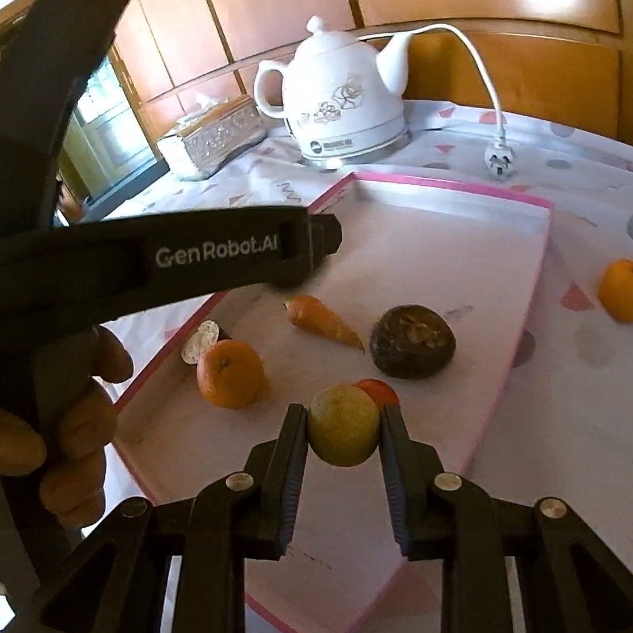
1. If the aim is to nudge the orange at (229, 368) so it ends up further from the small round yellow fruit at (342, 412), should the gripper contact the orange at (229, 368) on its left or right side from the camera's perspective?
Right.
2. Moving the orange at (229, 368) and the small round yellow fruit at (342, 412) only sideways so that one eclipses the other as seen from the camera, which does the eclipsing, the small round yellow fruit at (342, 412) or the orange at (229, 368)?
The small round yellow fruit.
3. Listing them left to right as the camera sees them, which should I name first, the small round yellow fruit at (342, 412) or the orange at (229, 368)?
The orange.
